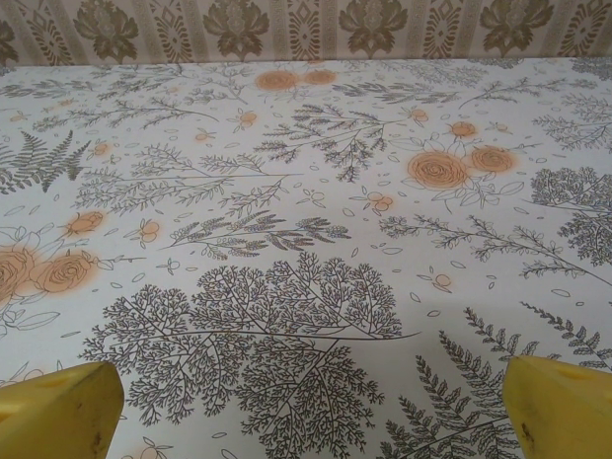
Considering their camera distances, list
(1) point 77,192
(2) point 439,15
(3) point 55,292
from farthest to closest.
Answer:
(2) point 439,15 > (1) point 77,192 > (3) point 55,292

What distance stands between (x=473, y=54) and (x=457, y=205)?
0.851ft

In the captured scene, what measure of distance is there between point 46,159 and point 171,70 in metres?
0.154

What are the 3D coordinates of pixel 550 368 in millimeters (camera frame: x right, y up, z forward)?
(51, -29, 79)

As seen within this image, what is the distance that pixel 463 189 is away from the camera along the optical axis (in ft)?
0.830

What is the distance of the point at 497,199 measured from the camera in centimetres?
24.4

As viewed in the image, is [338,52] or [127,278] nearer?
[127,278]

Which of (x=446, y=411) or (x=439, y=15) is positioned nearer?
(x=446, y=411)

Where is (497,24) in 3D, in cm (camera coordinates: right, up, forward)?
(19.6, 21.0, 39.1)

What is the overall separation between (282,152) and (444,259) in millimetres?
140

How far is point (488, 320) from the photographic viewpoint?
0.189 m

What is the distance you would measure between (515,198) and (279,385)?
0.609 feet

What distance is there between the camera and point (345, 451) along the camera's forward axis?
15.3 centimetres

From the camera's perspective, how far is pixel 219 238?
0.233m

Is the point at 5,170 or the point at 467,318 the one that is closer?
the point at 467,318

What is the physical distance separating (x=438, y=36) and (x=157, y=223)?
346mm

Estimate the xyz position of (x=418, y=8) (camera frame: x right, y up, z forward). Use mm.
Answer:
(113, 222, 384)

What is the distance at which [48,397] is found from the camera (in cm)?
7.3

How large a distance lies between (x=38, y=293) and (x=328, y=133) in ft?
0.717

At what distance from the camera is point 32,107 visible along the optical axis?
1.152 feet

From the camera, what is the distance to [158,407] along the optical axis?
0.552 ft

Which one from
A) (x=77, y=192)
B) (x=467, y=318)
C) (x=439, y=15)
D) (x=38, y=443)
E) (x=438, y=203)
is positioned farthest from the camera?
(x=439, y=15)

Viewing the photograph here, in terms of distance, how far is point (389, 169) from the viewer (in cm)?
27.0
